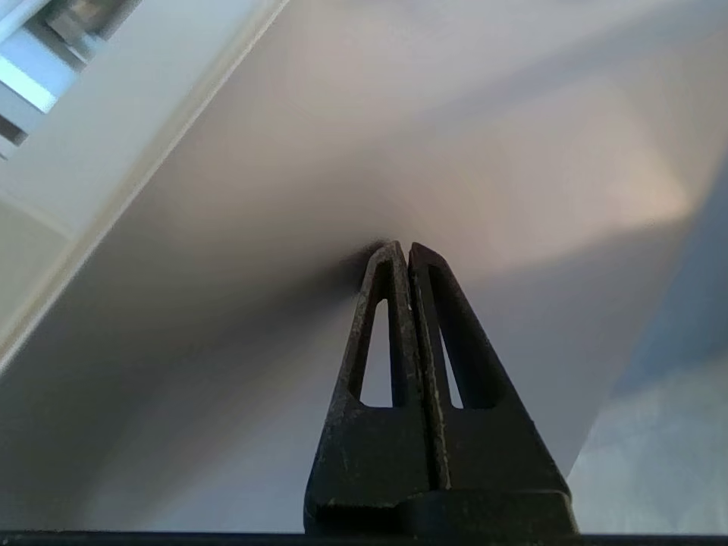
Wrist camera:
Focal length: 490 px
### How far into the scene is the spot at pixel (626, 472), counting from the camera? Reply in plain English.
Roughly 1018 mm from the viewpoint.

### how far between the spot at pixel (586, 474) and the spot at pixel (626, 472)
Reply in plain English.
79 mm

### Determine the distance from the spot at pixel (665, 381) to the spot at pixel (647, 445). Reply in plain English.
The distance is about 144 mm.

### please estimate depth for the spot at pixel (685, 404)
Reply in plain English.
About 1021 mm.

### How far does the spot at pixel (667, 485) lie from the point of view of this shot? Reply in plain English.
Approximately 977 mm.

